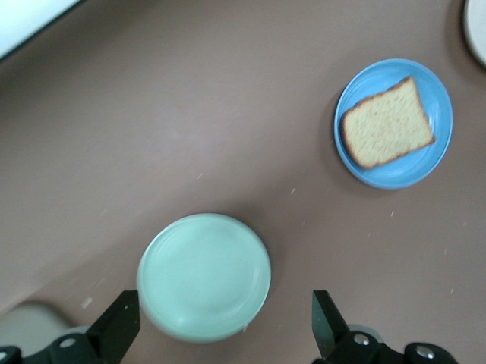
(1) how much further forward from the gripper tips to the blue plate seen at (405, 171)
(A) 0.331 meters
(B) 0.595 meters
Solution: A
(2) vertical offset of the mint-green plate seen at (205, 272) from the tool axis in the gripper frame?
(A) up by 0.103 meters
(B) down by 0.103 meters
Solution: B
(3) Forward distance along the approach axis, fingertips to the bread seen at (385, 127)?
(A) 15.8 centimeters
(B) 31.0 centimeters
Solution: B
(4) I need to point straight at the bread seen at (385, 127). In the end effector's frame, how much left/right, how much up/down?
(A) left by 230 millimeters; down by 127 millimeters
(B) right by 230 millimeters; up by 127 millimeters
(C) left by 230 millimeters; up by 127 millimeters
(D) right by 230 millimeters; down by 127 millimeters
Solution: B
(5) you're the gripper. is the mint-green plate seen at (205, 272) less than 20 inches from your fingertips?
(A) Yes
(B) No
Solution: A
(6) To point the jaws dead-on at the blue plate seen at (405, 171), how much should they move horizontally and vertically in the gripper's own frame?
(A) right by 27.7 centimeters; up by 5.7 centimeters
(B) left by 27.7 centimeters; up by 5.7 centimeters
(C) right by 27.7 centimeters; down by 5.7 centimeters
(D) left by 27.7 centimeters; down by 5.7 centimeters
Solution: A
